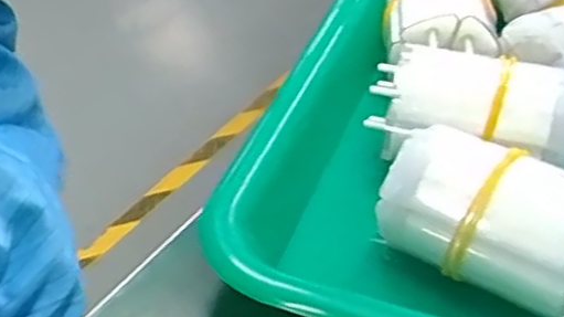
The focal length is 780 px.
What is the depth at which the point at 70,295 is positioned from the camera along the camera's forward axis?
20.5cm

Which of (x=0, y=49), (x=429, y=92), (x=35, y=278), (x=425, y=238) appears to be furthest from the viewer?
(x=0, y=49)

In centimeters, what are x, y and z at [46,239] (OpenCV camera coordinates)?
(-6.1, 2.1, 19.9)

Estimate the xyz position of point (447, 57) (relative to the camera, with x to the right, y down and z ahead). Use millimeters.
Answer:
(54, -33, 262)

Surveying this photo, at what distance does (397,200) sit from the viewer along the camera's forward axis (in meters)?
0.223

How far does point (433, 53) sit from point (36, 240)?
0.466ft

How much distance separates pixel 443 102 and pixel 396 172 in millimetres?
37

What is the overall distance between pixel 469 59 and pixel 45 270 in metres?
0.149

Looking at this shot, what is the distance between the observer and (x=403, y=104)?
0.256 metres

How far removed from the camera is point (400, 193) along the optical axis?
0.729ft

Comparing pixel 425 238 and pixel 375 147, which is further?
pixel 375 147

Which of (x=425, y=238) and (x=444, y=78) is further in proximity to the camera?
(x=444, y=78)

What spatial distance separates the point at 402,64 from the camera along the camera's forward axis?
0.850 ft

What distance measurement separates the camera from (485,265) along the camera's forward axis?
217mm

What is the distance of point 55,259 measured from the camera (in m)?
0.200

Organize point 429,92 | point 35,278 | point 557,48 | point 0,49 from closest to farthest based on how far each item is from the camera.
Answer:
point 35,278 < point 429,92 < point 557,48 < point 0,49

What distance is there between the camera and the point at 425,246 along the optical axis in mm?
226

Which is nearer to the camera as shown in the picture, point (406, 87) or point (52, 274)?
point (52, 274)

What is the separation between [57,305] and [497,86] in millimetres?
146

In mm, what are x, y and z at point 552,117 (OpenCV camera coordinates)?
(83, -13, 250)

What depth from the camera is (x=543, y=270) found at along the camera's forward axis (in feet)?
0.680
